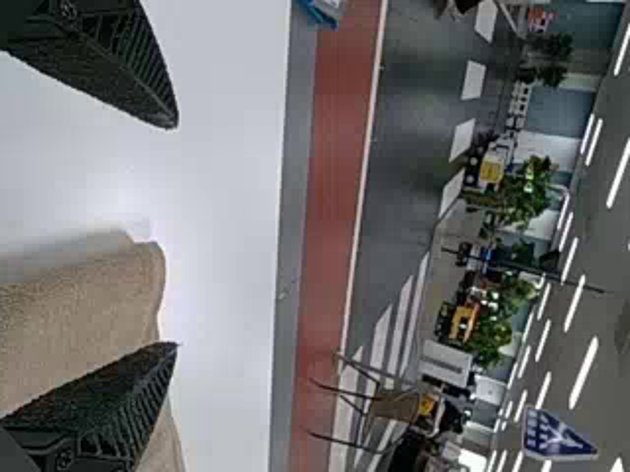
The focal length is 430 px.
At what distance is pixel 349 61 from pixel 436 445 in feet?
30.978

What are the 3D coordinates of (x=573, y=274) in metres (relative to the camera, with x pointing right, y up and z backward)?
(5.893, -0.875, -9.237)

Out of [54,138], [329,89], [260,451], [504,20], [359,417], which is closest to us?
[54,138]

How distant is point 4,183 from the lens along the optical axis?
0.924ft

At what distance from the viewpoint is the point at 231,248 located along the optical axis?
1.678 ft

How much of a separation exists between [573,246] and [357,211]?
29.273ft

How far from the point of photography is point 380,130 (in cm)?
338.1

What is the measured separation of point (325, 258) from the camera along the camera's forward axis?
9.892 feet

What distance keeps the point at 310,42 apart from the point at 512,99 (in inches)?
562.48

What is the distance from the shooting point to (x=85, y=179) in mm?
327

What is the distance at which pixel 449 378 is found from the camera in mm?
7721

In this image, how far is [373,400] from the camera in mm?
3447

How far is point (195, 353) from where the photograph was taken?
0.501 metres

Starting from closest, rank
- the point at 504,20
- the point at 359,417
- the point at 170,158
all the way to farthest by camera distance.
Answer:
1. the point at 170,158
2. the point at 359,417
3. the point at 504,20

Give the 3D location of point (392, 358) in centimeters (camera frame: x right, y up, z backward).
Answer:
(112.9, -177.2, -607.4)

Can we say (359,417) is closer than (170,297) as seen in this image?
No

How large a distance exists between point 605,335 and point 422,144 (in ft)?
13.498

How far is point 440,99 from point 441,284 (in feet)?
15.330

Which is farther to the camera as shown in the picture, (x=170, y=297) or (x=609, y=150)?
(x=609, y=150)

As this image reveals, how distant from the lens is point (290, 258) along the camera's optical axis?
98.39 inches

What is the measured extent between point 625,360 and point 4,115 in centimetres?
624.7

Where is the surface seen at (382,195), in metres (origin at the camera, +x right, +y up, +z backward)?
(0.633, 0.372, -3.899)
